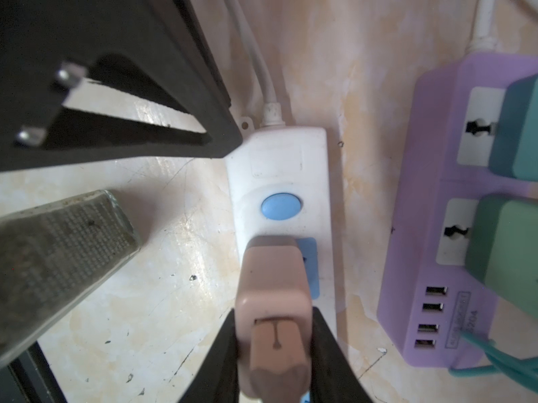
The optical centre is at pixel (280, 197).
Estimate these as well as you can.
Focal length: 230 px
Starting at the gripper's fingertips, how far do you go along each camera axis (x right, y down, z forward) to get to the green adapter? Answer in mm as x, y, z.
102, -29, -7

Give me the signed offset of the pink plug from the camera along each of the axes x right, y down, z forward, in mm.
0, 29, 79

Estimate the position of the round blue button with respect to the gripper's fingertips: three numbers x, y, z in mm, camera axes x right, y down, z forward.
4, -43, 16

